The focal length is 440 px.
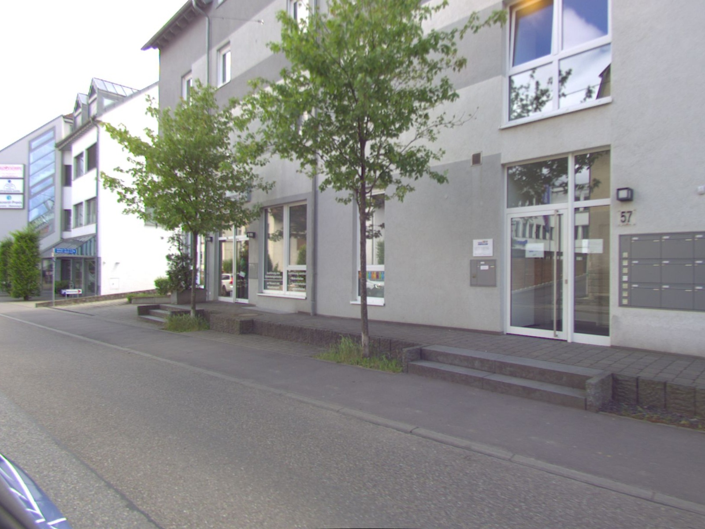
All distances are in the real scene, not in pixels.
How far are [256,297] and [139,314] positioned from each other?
20.6ft

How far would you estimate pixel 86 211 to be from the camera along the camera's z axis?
28968 mm

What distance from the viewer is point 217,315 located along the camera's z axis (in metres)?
12.2

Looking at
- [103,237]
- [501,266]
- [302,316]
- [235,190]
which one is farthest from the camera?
[103,237]

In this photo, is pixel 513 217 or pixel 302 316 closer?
pixel 513 217

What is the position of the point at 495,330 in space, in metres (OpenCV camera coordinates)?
(2.54, 1.13, 7.69)

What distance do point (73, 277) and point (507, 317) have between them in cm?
3205

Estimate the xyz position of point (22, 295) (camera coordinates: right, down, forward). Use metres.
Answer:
(-18.26, 1.65, 25.12)

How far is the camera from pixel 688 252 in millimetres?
5636

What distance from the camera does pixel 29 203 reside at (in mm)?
33164

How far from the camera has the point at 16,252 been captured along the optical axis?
25.2 meters

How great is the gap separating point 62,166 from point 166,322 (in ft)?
90.6

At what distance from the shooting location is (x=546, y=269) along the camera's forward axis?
30.7ft

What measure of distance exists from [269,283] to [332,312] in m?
3.59

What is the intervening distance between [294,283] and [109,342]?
15.5ft

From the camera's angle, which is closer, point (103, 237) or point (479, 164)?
point (479, 164)

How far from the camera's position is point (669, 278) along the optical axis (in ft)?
19.0

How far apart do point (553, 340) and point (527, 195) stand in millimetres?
2783

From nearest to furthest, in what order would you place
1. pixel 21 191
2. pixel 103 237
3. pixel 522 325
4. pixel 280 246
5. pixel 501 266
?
pixel 501 266, pixel 522 325, pixel 280 246, pixel 103 237, pixel 21 191

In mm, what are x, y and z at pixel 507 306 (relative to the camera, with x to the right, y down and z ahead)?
(2755, 717, 7686)

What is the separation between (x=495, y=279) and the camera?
25.2 ft

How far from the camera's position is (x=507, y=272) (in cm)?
769

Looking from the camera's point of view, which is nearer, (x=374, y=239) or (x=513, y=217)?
(x=513, y=217)
